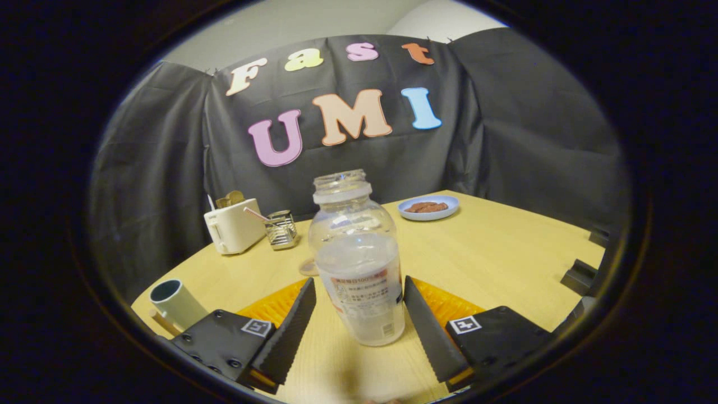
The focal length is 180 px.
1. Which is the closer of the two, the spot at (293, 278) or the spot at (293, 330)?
spot at (293, 330)
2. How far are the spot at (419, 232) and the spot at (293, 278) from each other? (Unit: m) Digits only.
0.303
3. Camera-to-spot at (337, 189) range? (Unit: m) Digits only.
0.114
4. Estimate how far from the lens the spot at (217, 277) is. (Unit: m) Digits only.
0.337
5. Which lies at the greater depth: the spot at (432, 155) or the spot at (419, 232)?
spot at (432, 155)
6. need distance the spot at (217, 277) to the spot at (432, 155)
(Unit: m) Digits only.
1.015
